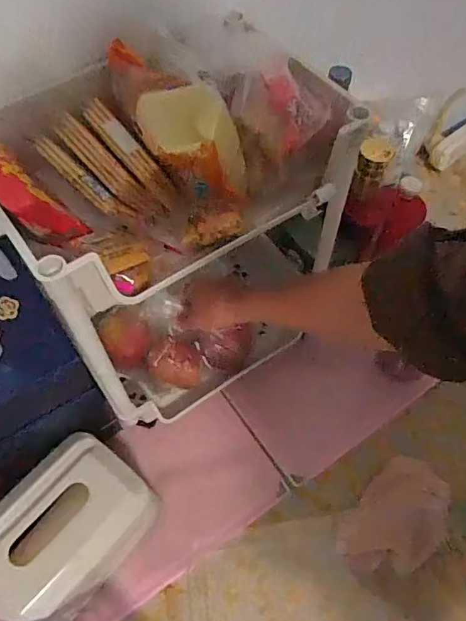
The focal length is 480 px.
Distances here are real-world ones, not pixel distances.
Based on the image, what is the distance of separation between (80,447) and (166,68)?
378mm

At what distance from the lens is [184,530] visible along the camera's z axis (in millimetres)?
550

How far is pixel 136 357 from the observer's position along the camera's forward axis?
22.53 inches

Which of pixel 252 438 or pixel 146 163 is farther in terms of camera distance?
pixel 252 438

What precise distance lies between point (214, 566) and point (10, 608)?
21.2 cm

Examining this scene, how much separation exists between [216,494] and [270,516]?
6.9cm

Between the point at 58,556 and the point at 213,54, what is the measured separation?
47.7cm

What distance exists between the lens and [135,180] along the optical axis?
381mm

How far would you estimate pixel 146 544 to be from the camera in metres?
0.541

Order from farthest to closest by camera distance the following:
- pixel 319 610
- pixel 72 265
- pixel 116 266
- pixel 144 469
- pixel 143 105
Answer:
1. pixel 144 469
2. pixel 319 610
3. pixel 143 105
4. pixel 116 266
5. pixel 72 265

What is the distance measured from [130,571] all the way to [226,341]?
282 mm

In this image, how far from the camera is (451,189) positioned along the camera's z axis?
865 mm

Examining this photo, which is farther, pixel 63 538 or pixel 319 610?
pixel 319 610

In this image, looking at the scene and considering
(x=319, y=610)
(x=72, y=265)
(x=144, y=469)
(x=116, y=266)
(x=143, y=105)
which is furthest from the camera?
(x=144, y=469)

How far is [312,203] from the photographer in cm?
39.8

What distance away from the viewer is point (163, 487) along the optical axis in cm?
56.9

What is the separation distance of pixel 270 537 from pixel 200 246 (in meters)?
0.361

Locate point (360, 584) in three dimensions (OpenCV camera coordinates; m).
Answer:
(0.144, 0.309, 0.525)

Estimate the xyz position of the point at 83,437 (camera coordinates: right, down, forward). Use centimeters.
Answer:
(-16.3, 13.9, 51.8)

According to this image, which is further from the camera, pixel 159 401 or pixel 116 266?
pixel 159 401

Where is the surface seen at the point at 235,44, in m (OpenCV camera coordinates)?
(0.002, -0.223, 0.414)

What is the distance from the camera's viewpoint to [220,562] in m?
0.534

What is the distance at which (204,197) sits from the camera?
0.405m
